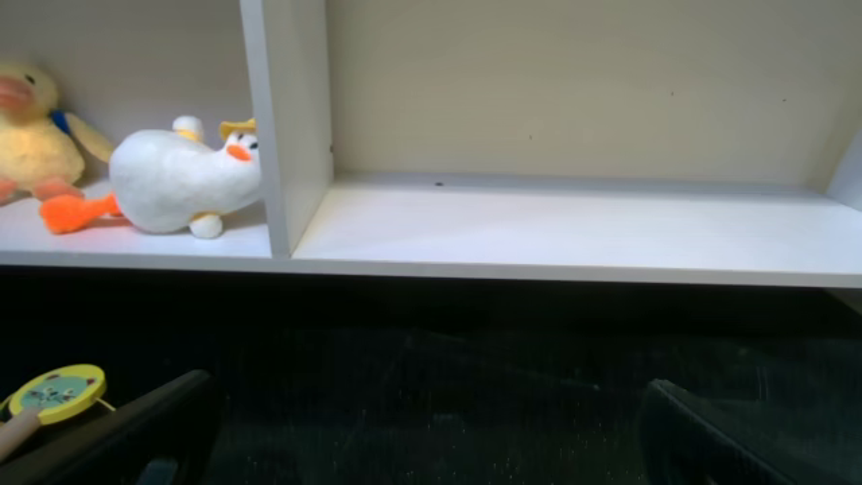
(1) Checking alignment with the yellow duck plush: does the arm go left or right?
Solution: Left
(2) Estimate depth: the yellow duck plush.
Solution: 0.378 meters
